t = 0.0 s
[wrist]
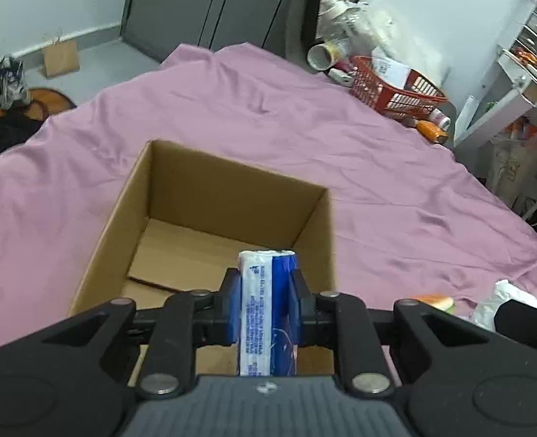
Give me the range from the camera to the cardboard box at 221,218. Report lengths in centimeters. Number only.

31.4

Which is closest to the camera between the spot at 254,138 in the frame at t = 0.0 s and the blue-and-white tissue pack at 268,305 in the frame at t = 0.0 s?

blue-and-white tissue pack at 268,305 in the frame at t = 0.0 s

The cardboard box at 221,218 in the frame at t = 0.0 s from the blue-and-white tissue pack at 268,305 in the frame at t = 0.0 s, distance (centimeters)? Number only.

19.1

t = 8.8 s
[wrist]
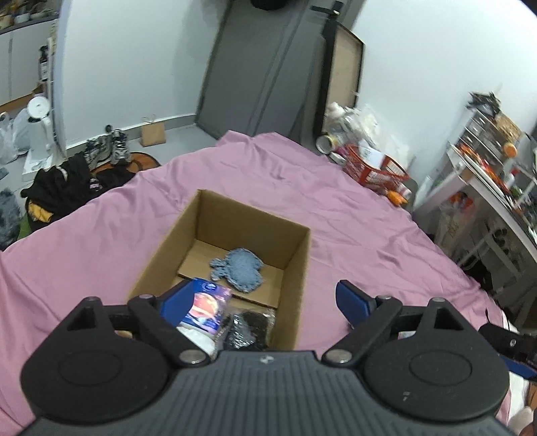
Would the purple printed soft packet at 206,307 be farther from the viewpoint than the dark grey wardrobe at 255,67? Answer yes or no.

No

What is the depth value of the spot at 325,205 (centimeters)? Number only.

50.5

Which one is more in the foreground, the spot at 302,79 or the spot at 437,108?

spot at 437,108

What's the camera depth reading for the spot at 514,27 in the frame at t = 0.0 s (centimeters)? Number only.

66.8

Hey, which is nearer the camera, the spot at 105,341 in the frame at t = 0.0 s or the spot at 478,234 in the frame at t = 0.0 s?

spot at 105,341 in the frame at t = 0.0 s

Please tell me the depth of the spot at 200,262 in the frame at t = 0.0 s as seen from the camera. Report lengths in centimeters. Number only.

30.8

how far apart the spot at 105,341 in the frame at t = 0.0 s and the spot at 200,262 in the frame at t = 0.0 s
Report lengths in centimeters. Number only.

23.6

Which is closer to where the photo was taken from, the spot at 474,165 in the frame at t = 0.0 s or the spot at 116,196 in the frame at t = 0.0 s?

spot at 116,196 in the frame at t = 0.0 s

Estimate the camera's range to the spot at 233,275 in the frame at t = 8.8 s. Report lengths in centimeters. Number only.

30.9

